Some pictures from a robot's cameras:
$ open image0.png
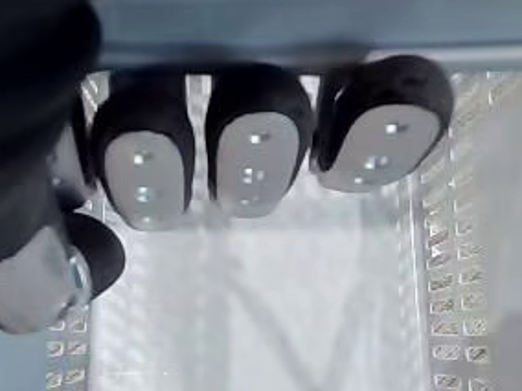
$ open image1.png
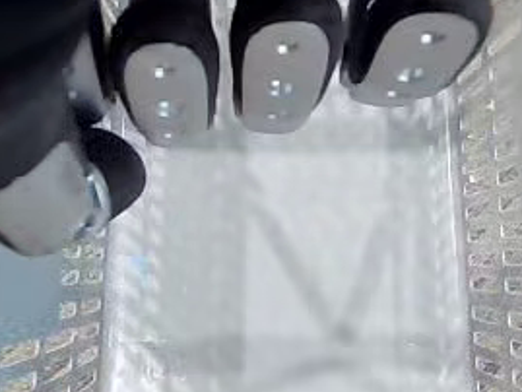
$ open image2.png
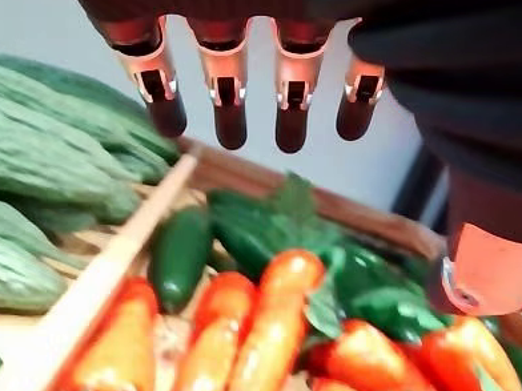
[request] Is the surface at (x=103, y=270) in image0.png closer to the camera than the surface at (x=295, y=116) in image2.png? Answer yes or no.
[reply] Yes
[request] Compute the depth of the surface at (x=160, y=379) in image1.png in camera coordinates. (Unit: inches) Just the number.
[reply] 12.8
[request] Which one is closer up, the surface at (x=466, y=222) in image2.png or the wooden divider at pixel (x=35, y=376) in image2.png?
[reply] surface at (x=466, y=222) in image2.png
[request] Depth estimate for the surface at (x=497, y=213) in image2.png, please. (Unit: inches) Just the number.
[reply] 3.1
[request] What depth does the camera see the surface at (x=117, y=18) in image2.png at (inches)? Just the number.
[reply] 3.4
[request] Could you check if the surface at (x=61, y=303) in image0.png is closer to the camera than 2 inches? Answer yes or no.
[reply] No
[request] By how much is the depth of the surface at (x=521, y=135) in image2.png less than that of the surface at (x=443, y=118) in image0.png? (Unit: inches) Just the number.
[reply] 1.2
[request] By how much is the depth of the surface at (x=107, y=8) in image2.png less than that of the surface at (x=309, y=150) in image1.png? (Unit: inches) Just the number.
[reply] 10.8
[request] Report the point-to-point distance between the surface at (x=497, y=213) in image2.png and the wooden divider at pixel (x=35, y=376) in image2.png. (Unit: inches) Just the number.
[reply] 5.4
